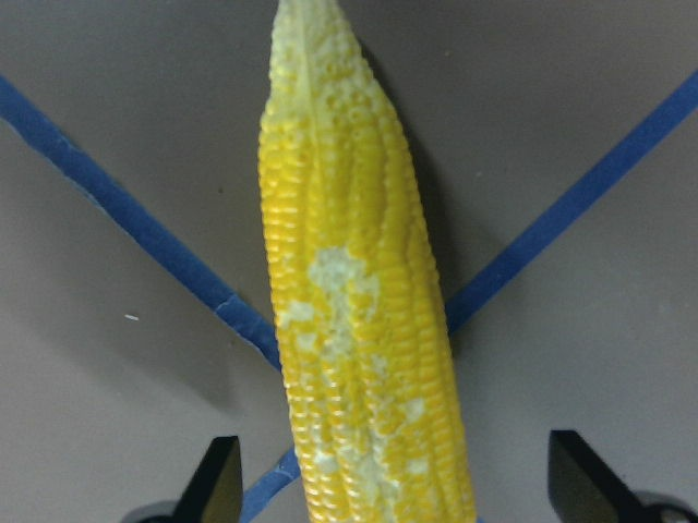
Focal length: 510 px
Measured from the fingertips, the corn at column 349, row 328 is 5.2 centimeters away.
